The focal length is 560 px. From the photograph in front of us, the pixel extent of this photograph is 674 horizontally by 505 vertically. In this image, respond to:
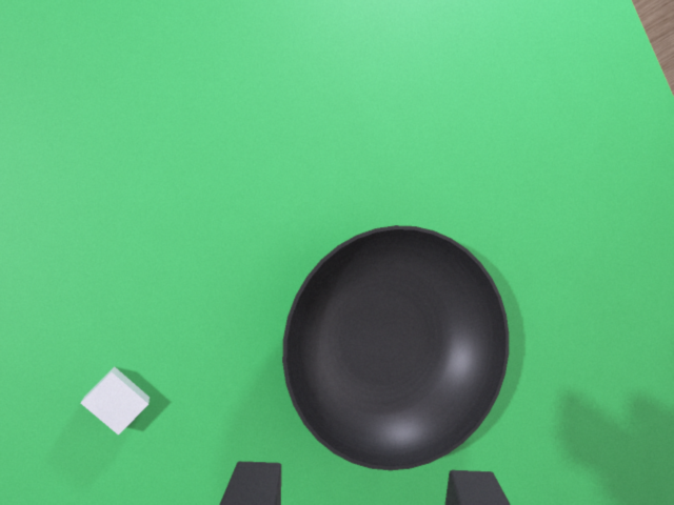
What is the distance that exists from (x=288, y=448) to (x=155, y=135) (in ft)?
0.85

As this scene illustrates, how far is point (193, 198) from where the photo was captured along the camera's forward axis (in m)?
0.41

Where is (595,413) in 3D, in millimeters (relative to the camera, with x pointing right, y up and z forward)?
(240, -150, 516)

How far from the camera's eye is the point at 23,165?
1.253 feet

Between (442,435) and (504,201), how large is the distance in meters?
0.21

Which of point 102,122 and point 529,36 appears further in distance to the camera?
point 529,36

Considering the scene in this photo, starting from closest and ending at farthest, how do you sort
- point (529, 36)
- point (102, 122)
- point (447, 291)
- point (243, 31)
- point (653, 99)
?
point (102, 122)
point (243, 31)
point (447, 291)
point (529, 36)
point (653, 99)

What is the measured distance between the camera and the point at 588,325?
514mm

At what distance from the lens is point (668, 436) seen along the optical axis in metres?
0.54

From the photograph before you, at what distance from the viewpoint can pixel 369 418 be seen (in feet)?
1.44

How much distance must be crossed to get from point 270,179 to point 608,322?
34.1 centimetres

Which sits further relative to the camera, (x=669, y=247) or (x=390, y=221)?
(x=669, y=247)

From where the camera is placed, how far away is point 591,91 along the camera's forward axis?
20.33 inches

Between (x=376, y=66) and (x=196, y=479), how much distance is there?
0.35 metres

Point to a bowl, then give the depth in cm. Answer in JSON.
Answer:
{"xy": [395, 347], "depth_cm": 45.5}

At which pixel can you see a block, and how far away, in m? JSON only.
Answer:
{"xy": [116, 401], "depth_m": 0.380}

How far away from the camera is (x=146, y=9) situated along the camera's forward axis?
0.41 meters

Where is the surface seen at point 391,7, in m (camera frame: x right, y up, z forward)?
(0.045, 0.202, 0.460)

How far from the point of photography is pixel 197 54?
1.363 ft
